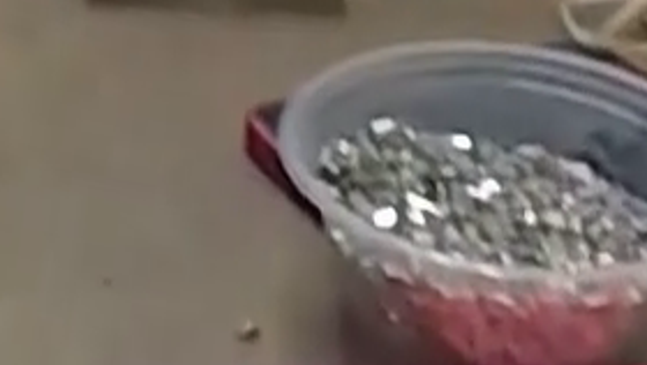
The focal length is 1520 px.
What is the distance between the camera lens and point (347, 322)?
468mm

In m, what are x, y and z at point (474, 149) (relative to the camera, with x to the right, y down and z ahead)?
(0.049, -0.011, 0.490)

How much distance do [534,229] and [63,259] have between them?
15.0 cm

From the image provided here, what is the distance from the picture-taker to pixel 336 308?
18.70 inches

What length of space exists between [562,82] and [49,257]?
18.0 cm

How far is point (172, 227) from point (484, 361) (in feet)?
0.427

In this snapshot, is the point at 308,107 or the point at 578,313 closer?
the point at 578,313

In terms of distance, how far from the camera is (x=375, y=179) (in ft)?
1.494

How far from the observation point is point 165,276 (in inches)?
19.30

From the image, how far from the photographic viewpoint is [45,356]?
17.59 inches

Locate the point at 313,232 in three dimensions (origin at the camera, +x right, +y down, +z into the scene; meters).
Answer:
(-0.003, 0.017, 0.513)

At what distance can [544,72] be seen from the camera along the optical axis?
0.515 metres

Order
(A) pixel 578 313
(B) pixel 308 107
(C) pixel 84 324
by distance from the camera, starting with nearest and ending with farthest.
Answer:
(A) pixel 578 313 → (C) pixel 84 324 → (B) pixel 308 107

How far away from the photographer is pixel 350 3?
69.7 cm

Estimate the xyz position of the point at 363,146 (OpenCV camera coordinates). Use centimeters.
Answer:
(1.3, -1.1, 48.5)

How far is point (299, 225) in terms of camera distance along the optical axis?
0.521m

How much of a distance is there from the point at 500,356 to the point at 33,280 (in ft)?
0.486

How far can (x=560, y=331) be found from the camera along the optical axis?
41.9cm

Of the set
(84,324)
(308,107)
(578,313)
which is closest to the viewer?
(578,313)

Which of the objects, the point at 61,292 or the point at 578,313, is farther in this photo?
the point at 61,292

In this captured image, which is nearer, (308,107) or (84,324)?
(84,324)

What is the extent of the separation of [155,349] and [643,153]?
180mm

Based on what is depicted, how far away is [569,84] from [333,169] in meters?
0.098
